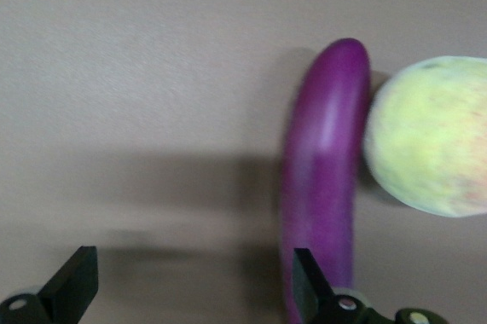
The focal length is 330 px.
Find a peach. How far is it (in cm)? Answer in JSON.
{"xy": [431, 135], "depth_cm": 13.9}
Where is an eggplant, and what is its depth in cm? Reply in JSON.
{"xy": [325, 168], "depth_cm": 16.2}
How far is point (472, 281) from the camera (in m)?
0.209
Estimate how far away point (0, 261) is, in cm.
18.1
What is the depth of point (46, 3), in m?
0.182
